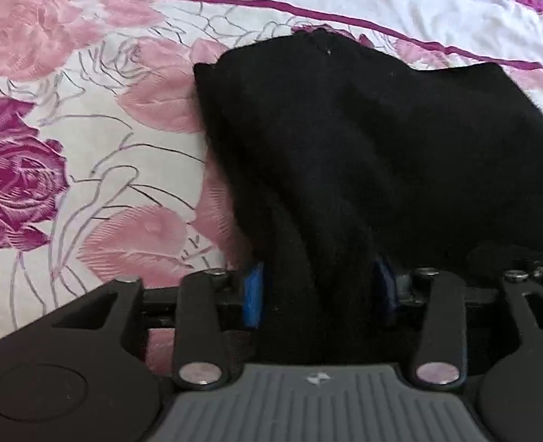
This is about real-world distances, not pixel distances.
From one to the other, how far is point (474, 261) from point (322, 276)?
0.246ft

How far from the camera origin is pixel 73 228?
158 mm

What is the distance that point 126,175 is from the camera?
180mm

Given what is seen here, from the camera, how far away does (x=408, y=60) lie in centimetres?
30.7

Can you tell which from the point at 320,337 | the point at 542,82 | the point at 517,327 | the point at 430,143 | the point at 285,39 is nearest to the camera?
the point at 517,327

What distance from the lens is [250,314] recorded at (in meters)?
0.101

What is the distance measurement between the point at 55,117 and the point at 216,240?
106 millimetres

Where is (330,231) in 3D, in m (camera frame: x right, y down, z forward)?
(0.023, 0.004, 0.154)

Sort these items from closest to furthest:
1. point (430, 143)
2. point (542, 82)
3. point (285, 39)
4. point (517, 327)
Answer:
point (517, 327) → point (430, 143) → point (285, 39) → point (542, 82)

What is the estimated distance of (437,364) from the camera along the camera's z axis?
0.209 ft

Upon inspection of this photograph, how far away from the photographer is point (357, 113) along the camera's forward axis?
19.4 centimetres

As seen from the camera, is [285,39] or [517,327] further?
[285,39]

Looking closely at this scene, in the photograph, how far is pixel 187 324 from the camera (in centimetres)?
8.1

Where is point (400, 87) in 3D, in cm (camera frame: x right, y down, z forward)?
(7.3, -7.5, 21.2)

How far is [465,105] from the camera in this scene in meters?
0.209

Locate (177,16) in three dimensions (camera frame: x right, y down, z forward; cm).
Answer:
(-7.3, -14.7, 26.4)

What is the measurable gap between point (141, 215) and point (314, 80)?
0.110 meters

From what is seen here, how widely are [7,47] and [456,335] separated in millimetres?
268

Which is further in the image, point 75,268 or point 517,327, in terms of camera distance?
point 75,268

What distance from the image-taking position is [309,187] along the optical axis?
0.529 feet

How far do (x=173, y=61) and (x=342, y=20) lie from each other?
167mm

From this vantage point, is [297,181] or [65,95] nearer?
[297,181]

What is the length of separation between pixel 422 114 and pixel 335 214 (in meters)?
0.085
